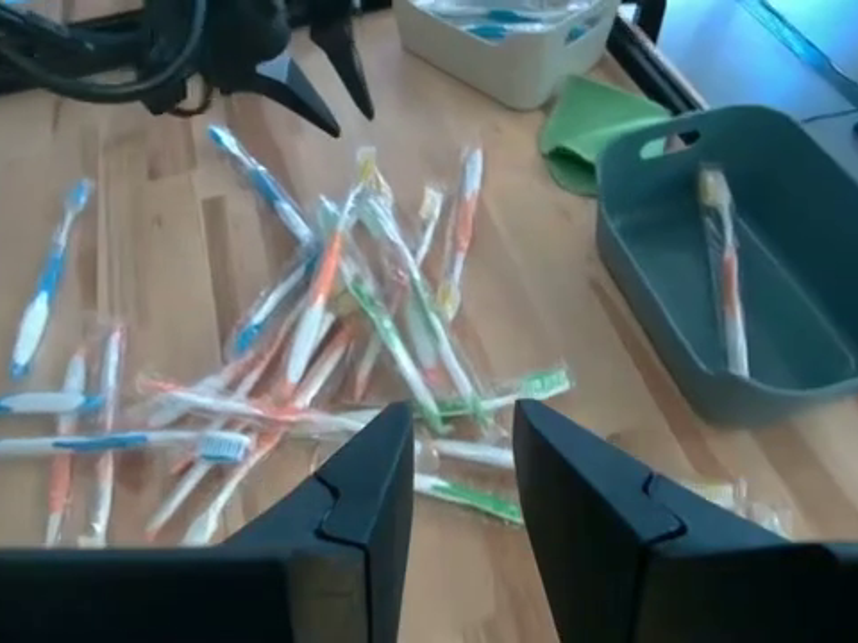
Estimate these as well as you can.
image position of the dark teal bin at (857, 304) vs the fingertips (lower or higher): higher
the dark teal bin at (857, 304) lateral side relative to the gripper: right
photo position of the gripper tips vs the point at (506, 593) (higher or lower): higher
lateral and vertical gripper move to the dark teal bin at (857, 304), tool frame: right: 0.267 metres / down: 0.063 metres
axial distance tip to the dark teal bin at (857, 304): 0.248 metres
